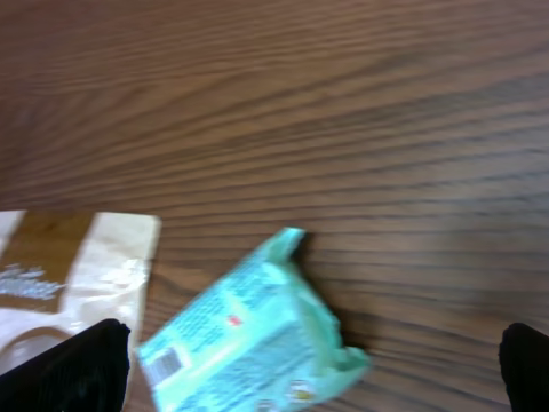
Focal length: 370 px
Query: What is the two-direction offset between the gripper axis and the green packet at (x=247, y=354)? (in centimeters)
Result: Move 3 cm left and 6 cm down.
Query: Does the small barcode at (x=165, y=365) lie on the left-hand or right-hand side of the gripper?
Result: Left, judging by the image.
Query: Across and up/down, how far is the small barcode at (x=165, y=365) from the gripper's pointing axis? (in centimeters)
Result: It's 8 cm left and 8 cm down.
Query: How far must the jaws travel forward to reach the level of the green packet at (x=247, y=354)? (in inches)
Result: 2 in more.
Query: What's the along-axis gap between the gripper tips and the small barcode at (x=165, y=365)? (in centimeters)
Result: About 6 cm.
